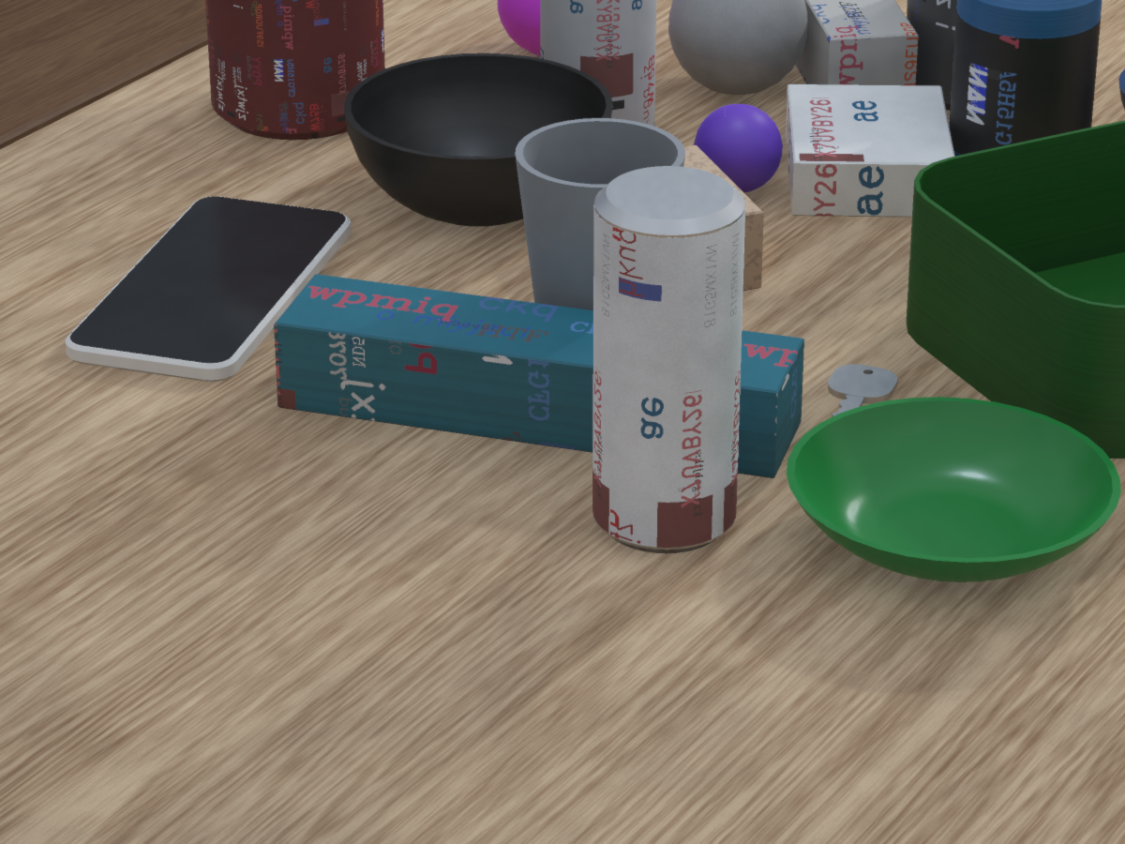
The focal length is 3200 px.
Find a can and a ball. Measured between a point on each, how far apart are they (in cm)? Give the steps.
Can: at (667, 357), depth: about 112.1 cm
Ball: at (742, 144), depth: about 141.3 cm
Offset in the image plane: about 10.9 cm
Depth offset = 141.3 - 112.1 = 29.2 cm
Distance = sqrt(offset in the image plane^2 + depth offset^2) = sqrt(10.9^2 + 29.2^2) = 31.2 cm
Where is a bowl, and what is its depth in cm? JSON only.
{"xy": [952, 487], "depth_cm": 119.9}
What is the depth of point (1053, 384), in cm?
122.3
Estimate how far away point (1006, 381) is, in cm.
125.2
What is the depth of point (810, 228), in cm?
140.7
